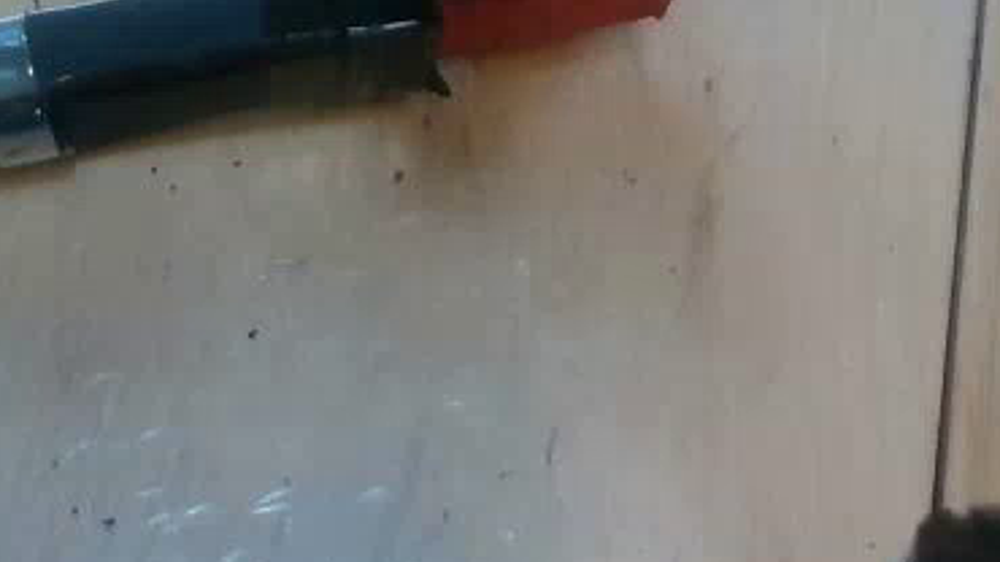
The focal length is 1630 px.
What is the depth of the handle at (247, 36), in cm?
28.2
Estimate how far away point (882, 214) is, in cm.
30.1
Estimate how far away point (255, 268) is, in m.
0.294
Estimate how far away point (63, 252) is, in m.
0.294
